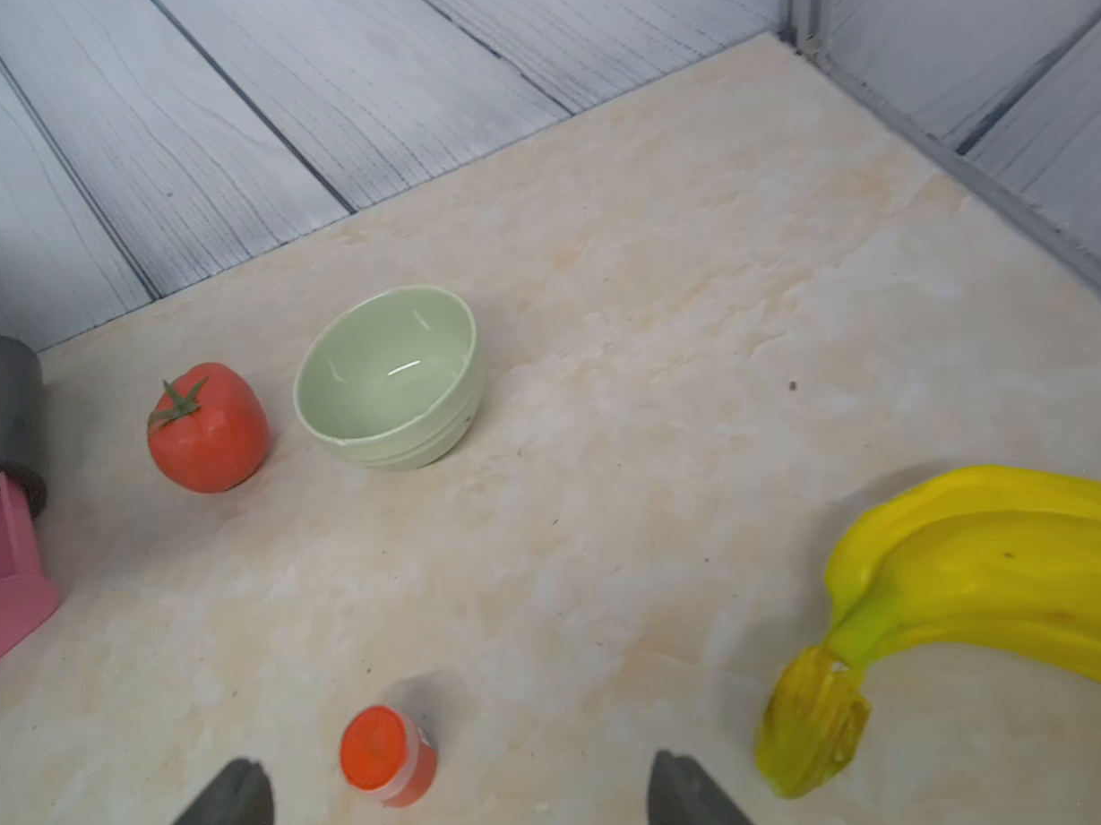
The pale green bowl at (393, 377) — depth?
39.1 cm
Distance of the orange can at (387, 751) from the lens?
24.5 cm
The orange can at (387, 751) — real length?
4.3 cm
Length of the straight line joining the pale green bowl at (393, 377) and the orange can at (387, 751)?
21.1 cm
